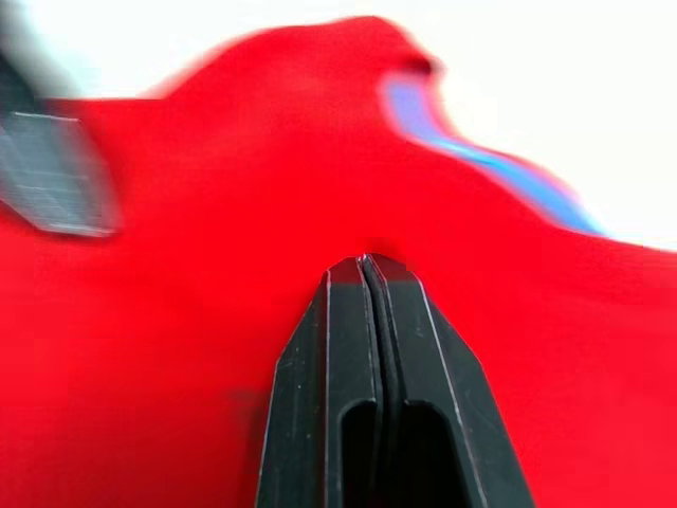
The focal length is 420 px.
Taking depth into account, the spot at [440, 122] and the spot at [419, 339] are 106 mm apart.
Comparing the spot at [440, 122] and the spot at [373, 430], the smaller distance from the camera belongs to the spot at [373, 430].
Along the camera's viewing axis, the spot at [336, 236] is 105 mm out.
